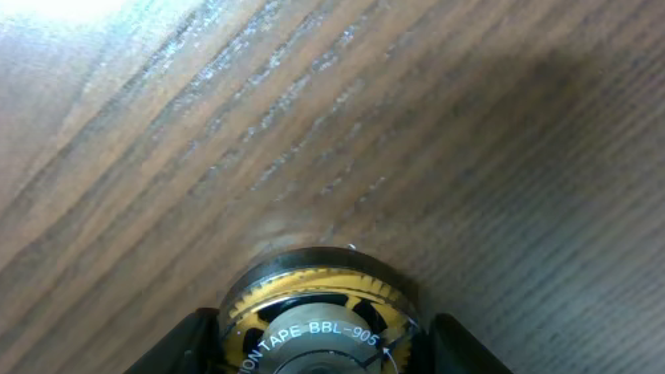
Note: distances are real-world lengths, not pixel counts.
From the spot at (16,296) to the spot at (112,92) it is 5.1 cm.
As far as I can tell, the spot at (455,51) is 8.3 cm from the camera.
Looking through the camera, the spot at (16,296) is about 9.0 cm away.
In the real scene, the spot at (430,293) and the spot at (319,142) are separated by 4.5 cm, point to point.
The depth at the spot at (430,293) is 10.1 cm.
